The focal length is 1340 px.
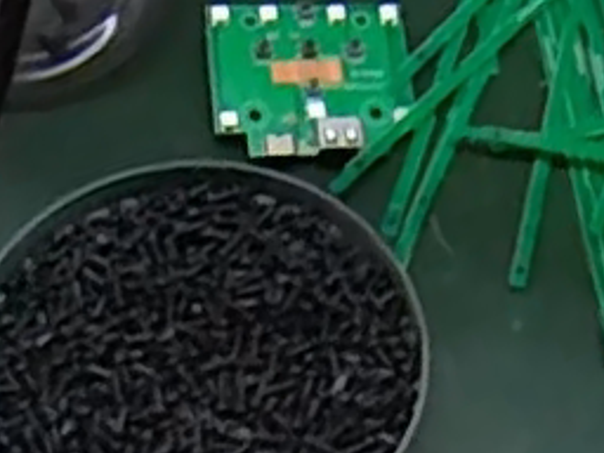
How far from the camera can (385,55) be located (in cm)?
40.9

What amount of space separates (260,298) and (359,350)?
2.9 centimetres

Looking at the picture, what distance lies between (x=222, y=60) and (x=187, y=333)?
0.100 meters

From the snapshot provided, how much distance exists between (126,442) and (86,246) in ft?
0.194

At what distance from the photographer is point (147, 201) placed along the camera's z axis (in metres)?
0.362

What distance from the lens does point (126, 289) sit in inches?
13.39

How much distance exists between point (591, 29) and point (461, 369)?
130mm

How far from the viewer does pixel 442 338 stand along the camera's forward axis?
355 millimetres

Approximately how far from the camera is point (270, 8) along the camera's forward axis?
1.345ft

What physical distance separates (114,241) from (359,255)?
0.064m

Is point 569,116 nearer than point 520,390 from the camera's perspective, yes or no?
No

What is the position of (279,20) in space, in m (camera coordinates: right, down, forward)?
(-0.007, -0.062, 0.409)

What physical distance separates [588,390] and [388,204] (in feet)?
0.253

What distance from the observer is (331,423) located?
323mm

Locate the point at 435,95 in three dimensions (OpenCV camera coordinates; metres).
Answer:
(0.039, -0.038, 0.402)

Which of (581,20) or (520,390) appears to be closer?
(520,390)

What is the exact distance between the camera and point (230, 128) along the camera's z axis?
389 millimetres

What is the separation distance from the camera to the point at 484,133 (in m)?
0.391

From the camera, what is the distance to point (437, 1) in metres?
0.424

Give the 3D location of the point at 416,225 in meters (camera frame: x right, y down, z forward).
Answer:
(0.032, 0.000, 0.378)
